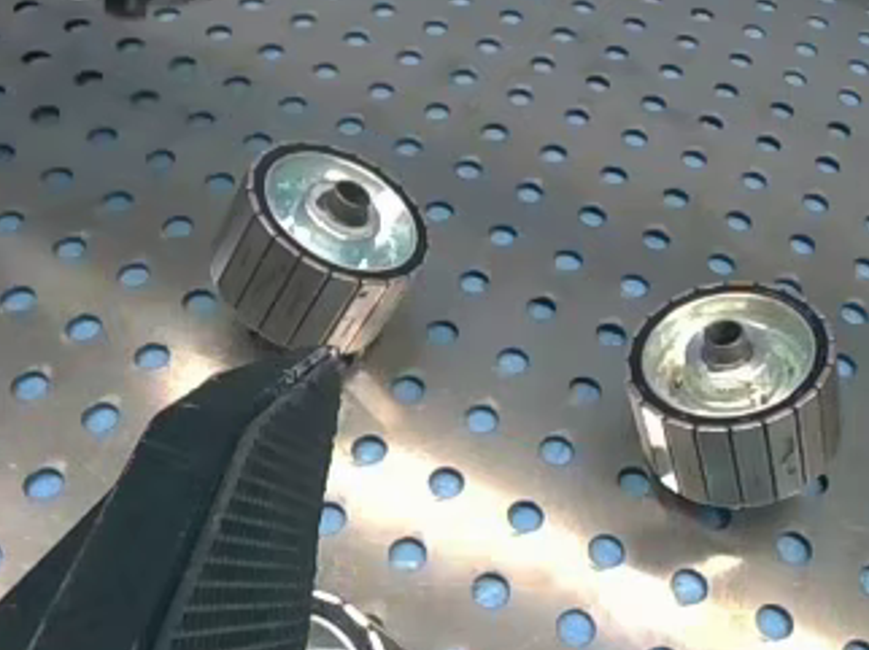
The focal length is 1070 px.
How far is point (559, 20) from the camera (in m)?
0.316
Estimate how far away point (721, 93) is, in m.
0.307
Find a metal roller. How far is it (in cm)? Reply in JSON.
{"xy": [735, 381], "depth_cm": 19.4}
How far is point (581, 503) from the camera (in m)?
0.203
